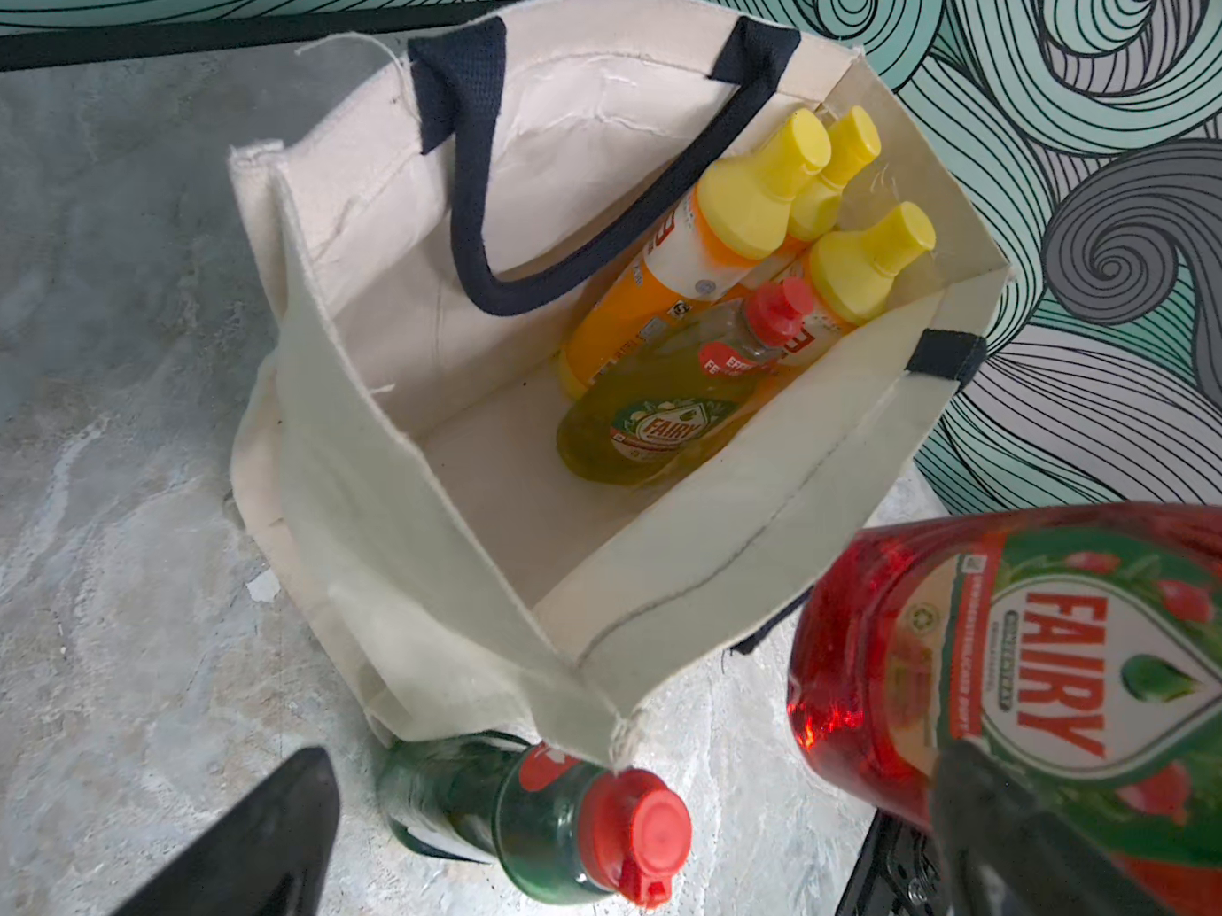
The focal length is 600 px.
| width of the shopping bag in scene (millimeters) | 180 |
| the shopping bag camera range (millimeters) | 138 |
| the shopping bag size along longest axis (millimeters) | 410 |
